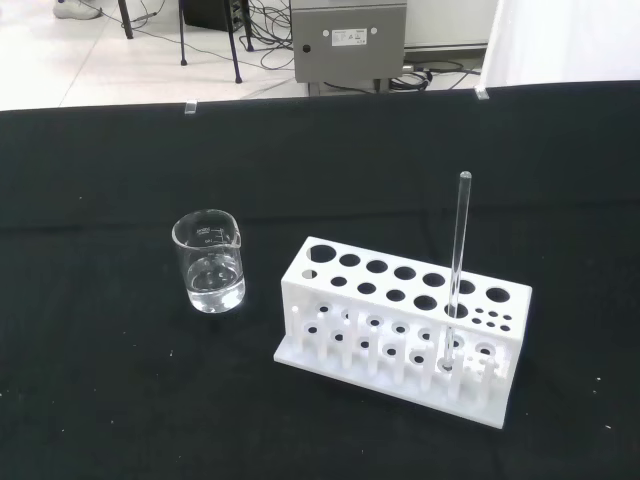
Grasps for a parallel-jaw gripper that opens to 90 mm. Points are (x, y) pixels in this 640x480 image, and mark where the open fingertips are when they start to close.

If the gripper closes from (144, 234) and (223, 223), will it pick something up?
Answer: No

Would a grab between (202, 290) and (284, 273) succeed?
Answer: No

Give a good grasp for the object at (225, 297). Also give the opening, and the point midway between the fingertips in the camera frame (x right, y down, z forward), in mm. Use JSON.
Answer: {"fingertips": [[166, 256], [249, 240]], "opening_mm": 88, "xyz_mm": [-123, 8, 659]}

